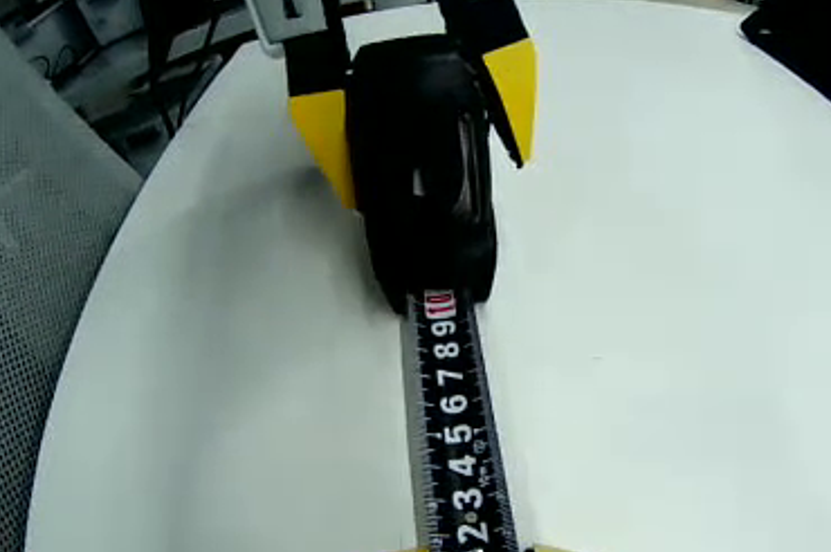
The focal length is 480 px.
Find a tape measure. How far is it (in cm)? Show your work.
Position in the image: (461, 485)
Opposite edges: (419, 458), (496, 444)
Size in the image = sqrt((496 - 419)^2 + (458 - 444)^2) = 78 px
Actual size ≈ 2.3 cm
Distance from the camera = focal length * actual size / size in the image = 480 * 2.3 / 78 = 14.2 cm
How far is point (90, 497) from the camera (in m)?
0.135
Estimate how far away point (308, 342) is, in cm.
17.2
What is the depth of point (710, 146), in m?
0.240
